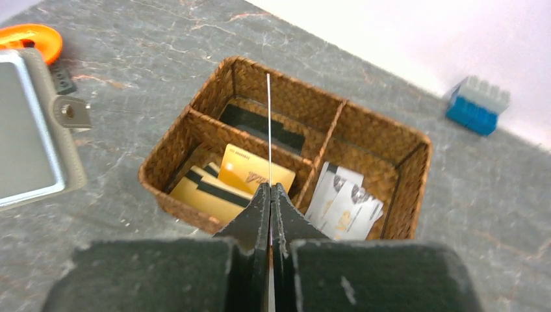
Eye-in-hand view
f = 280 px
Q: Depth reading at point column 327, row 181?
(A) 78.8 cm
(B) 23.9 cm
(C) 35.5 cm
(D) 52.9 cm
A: (C)
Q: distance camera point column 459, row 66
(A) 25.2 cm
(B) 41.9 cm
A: (B)
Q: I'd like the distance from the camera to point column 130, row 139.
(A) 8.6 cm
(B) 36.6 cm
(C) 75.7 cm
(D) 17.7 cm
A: (B)
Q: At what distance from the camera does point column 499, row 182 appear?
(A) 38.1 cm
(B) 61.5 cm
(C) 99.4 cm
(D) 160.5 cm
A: (A)
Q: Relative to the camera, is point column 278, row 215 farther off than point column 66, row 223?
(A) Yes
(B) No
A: (B)
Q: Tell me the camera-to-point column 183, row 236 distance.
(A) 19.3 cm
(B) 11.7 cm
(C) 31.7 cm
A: (C)
